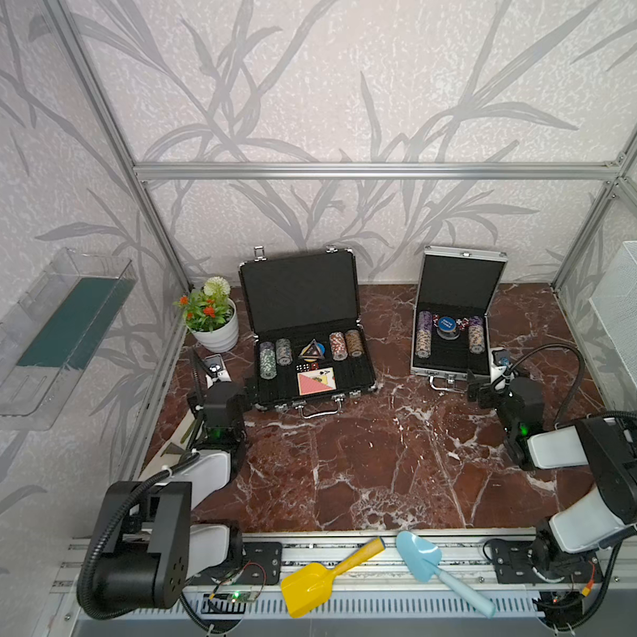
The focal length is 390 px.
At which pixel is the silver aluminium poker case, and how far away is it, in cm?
(455, 294), 106.6 cm
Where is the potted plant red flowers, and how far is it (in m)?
(209, 310), 0.963 m
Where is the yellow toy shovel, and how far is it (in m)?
(307, 587), 0.720 m
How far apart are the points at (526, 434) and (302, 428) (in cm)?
49.1
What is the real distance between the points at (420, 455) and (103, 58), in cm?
106.6
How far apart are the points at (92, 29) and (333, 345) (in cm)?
81.6
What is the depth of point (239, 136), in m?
0.91
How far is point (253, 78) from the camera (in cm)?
82.1
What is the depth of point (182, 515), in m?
0.45
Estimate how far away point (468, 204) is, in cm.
106.2
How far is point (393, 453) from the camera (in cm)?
89.6
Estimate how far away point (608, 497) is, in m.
0.49
